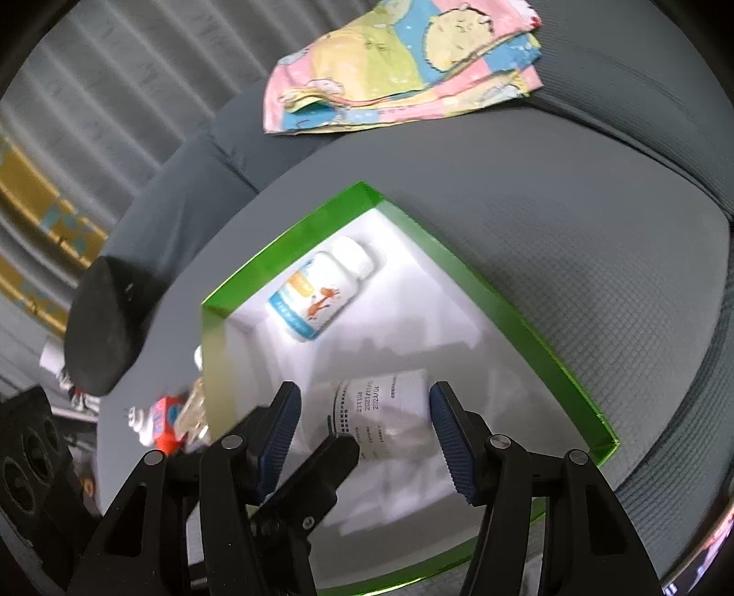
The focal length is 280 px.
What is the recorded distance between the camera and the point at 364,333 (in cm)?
23.4

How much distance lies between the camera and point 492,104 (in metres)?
0.327

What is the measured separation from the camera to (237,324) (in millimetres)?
276

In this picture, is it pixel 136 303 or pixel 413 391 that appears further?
pixel 136 303

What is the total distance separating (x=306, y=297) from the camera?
0.720 feet

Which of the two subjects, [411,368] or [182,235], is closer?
[411,368]

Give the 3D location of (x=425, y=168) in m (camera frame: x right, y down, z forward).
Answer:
(0.081, -0.193, 0.334)

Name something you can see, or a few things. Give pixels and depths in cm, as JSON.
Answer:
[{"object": "white printed-label bottle", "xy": [383, 412], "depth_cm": 11.6}, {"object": "green-rimmed box", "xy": [515, 318], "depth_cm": 12.3}, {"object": "orange-and-blue-labelled bottle", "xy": [320, 293], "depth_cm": 22.1}]

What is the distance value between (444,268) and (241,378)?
0.190m

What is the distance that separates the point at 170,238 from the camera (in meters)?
0.523

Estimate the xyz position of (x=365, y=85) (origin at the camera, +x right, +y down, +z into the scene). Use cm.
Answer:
(0.2, -45.1, 42.3)

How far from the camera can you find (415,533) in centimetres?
13.7

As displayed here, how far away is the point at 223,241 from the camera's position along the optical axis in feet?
1.665

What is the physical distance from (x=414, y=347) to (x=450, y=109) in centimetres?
42.4

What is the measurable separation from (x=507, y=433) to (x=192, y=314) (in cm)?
46.1

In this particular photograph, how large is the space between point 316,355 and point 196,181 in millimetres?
508

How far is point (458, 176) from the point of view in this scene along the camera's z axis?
0.302 meters

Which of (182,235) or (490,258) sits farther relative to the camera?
(182,235)
